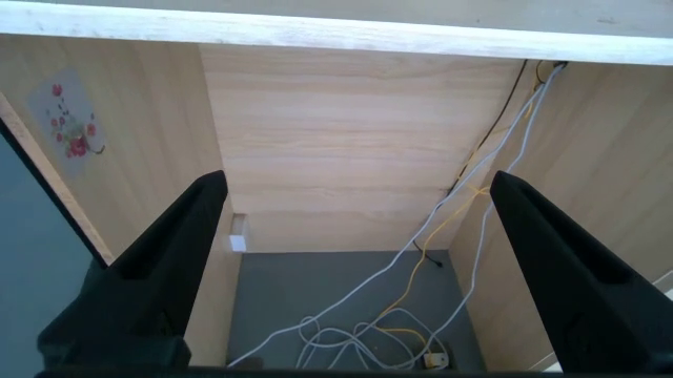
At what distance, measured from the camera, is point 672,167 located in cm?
51.4

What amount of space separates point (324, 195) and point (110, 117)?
71.3cm

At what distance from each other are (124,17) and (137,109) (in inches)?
11.41

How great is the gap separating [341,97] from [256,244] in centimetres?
64.6

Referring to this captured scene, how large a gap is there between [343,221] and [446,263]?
1.342ft

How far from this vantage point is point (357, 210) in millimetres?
1118

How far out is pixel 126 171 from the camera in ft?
1.41

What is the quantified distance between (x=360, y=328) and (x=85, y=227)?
2.895ft

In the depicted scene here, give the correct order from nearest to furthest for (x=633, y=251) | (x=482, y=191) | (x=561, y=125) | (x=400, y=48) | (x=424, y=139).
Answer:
(x=400, y=48)
(x=633, y=251)
(x=561, y=125)
(x=424, y=139)
(x=482, y=191)

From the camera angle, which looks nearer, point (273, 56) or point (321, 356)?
point (273, 56)

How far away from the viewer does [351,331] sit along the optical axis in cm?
107.4

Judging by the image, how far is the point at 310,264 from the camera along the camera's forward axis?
1214 millimetres

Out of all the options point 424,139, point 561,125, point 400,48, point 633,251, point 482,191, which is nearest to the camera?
point 400,48

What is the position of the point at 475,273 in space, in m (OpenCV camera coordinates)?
(0.449, 0.247, 1.097)

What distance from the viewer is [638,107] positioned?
56.5 centimetres

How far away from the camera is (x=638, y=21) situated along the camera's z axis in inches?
9.59

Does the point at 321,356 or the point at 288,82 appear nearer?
the point at 288,82

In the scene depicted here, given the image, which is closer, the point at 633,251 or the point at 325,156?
the point at 633,251

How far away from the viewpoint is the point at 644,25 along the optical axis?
0.784 feet

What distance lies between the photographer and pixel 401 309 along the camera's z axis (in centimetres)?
112.5

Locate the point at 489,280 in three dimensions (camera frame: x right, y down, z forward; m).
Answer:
(0.456, 0.250, 1.014)

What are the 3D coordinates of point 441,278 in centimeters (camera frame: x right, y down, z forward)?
(37.0, 28.8, 119.9)

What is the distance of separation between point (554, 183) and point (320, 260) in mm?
756
